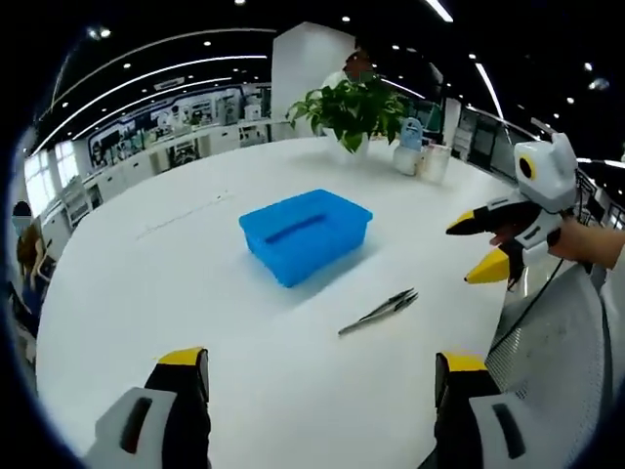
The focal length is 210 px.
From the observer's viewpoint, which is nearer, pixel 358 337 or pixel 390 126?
pixel 358 337

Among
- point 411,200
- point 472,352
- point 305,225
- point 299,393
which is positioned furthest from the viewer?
point 411,200

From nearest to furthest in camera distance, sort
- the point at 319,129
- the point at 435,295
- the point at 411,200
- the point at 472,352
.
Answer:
the point at 472,352 < the point at 435,295 < the point at 411,200 < the point at 319,129

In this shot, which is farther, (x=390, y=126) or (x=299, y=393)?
(x=390, y=126)

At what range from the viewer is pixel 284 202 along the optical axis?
32.4 cm

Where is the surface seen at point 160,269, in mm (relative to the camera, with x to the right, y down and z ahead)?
(-270, 29, 263)

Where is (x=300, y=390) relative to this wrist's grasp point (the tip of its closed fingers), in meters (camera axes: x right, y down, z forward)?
(-0.025, 0.073, 0.047)

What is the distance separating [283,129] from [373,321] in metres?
3.43

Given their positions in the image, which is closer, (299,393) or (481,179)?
(299,393)

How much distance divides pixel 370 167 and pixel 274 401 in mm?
720

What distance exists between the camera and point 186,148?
317.6 cm

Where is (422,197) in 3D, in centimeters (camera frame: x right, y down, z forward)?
(27.8, -15.1, 51.3)

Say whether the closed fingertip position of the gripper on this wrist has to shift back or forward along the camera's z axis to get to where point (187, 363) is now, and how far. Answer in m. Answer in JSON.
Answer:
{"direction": "back", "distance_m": 0.041}

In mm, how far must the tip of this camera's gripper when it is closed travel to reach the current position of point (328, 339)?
99

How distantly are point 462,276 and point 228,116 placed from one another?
3290mm

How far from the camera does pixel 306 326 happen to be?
21.8 centimetres

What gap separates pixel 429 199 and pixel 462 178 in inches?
20.10

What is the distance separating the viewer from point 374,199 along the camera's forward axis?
471mm

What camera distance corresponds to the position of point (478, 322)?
215mm

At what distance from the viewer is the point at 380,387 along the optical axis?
16.5cm

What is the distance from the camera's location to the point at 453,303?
244 mm

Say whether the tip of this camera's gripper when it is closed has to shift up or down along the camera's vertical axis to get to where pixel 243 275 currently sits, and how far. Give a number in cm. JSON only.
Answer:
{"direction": "up", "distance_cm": 2.6}

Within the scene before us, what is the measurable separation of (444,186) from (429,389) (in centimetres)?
68.8

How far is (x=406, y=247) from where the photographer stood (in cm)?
33.6

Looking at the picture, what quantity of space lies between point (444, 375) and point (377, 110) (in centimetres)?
65.7

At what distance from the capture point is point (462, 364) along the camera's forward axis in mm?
74

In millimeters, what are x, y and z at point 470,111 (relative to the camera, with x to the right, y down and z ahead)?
(3999, -3804, 3501)
